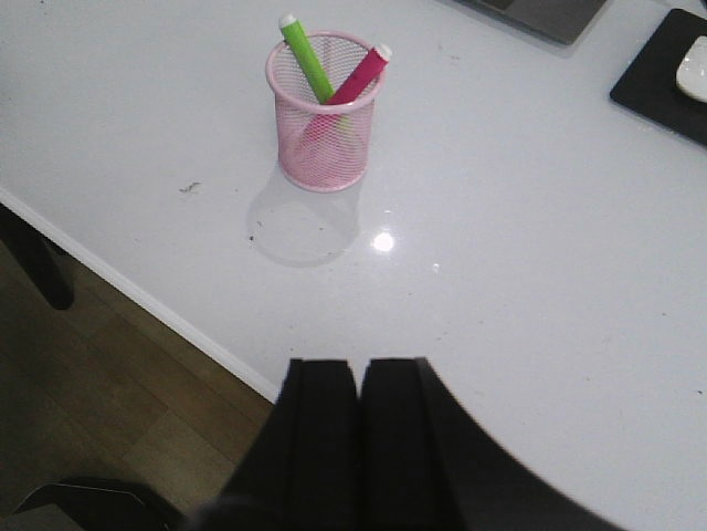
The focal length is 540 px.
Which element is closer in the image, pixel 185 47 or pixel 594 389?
pixel 594 389

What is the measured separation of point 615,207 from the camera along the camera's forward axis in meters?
0.484

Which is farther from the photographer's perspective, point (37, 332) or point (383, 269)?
point (37, 332)

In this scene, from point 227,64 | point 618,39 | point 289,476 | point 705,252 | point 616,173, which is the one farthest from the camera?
point 618,39

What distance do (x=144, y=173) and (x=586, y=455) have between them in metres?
0.407

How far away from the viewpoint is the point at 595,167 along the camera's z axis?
50.8 cm

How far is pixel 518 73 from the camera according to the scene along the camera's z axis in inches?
22.52

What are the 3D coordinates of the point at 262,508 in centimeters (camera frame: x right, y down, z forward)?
(-1.2, 3.5, 7.6)

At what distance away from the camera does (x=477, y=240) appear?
45.6 cm

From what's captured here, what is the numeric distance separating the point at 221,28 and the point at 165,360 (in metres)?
0.821

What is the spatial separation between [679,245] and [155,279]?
433 mm

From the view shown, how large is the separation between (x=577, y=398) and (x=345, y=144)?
0.254 metres

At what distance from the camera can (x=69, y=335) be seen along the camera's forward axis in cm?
121.6

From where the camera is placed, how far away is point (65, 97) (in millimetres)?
515

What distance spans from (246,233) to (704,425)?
364 mm

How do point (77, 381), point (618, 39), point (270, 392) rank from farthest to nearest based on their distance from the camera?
point (77, 381)
point (618, 39)
point (270, 392)

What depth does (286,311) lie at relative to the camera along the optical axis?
41.1 cm

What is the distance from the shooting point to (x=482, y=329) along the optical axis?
0.413 metres

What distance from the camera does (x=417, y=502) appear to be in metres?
0.079

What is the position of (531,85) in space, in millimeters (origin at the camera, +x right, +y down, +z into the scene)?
(187, -172, 564)

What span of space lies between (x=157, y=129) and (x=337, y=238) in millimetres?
200

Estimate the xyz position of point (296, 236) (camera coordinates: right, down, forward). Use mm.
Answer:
(-44, -14, 448)

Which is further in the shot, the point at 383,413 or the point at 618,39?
the point at 618,39
